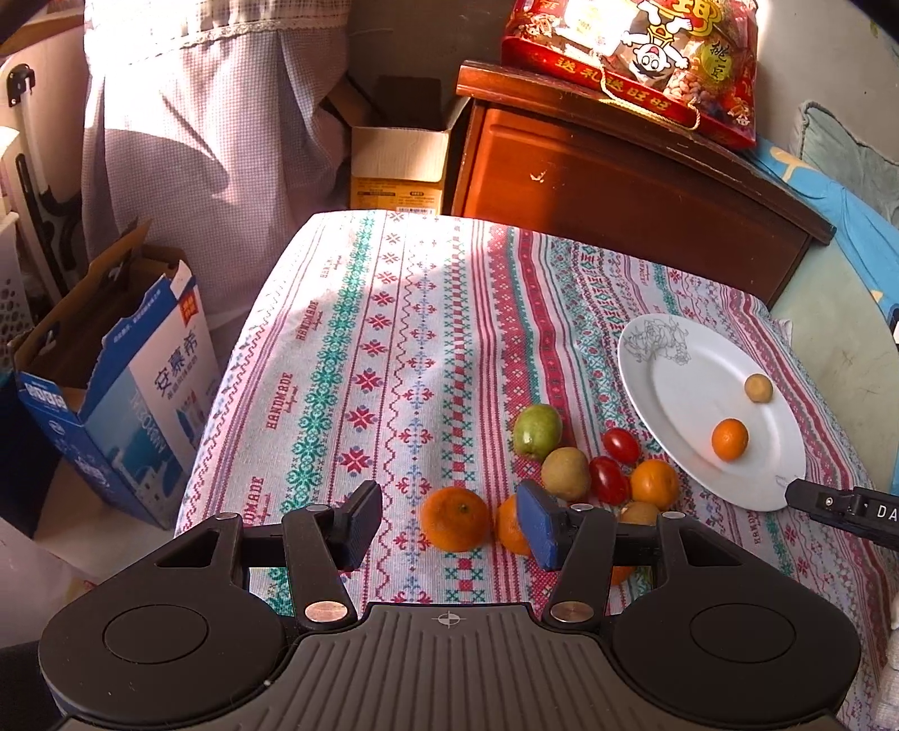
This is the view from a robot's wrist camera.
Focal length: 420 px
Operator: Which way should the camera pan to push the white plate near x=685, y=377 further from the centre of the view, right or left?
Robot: left
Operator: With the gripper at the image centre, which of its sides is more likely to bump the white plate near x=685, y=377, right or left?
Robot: right
